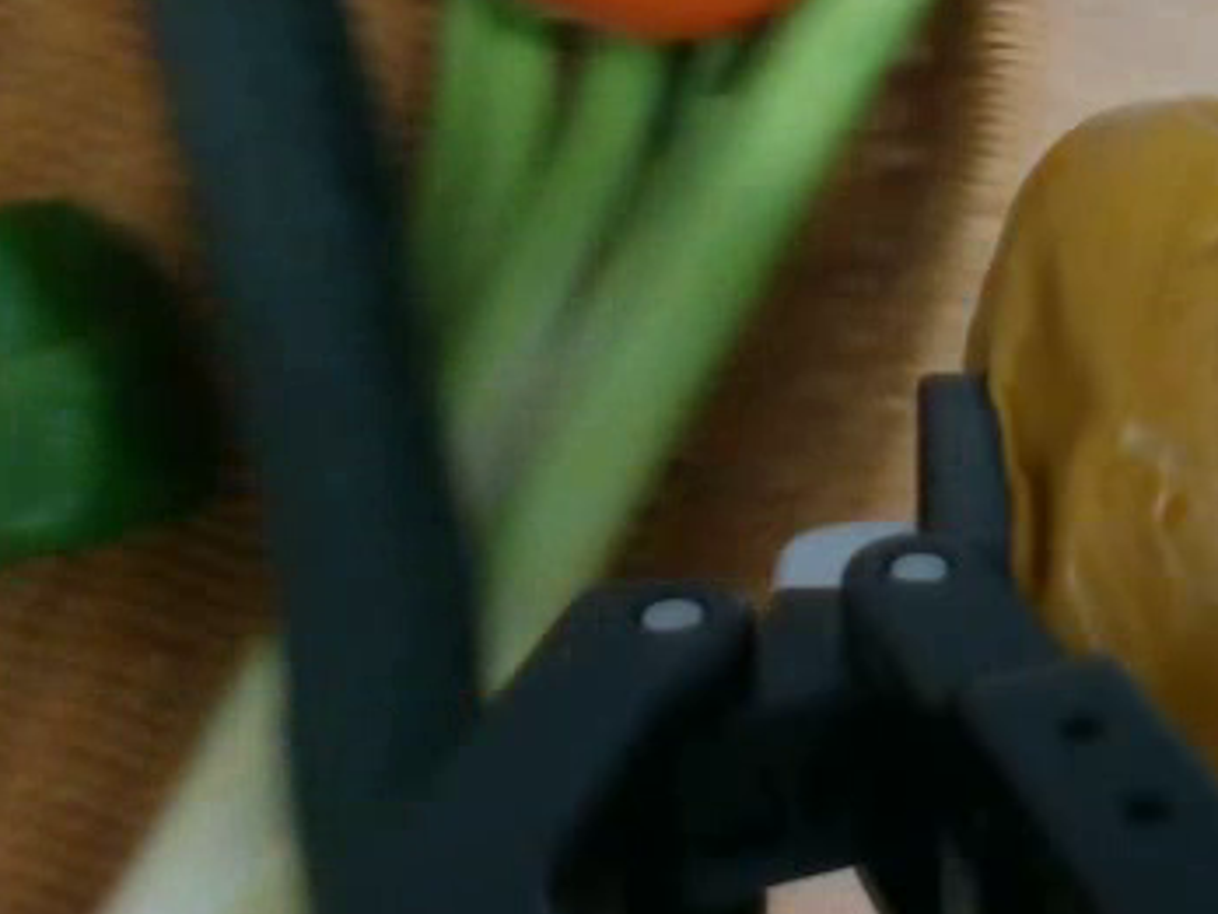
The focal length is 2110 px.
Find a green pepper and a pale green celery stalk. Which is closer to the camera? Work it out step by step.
Green pepper: at (1, 400), depth ~ 35.1 cm
Pale green celery stalk: at (670, 302), depth ~ 38.7 cm
Comparison: 35.1 < 38.7
Answer: green pepper
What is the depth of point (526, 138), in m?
0.430
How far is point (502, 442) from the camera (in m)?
0.394
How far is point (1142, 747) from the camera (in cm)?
11.5
